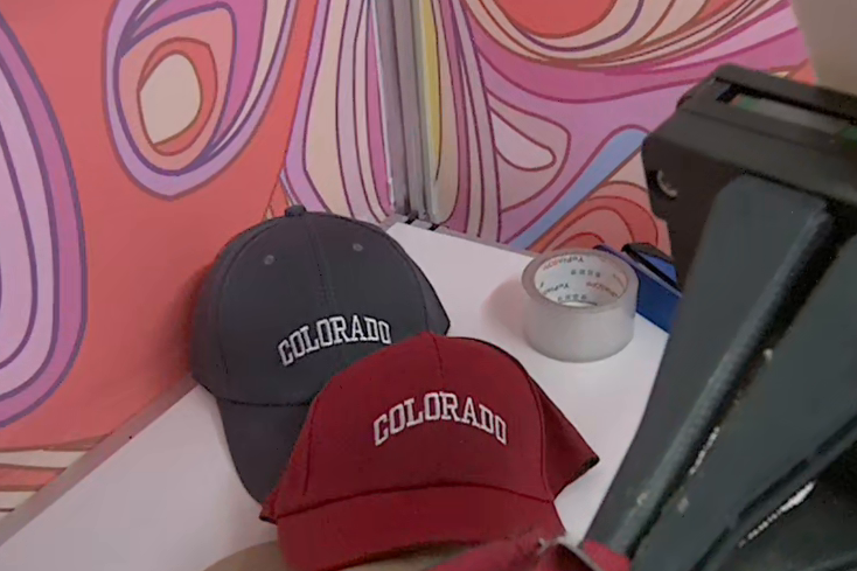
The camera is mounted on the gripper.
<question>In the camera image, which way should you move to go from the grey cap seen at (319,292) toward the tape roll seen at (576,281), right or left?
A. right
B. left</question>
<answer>A</answer>
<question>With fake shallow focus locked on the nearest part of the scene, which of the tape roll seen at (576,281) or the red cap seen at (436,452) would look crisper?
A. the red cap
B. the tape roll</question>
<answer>A</answer>
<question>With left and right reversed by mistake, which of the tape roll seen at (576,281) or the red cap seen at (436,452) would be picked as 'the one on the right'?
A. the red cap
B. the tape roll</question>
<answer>A</answer>
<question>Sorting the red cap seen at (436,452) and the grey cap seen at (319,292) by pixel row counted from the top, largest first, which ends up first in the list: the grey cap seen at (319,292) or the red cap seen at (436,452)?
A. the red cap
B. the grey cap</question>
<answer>A</answer>
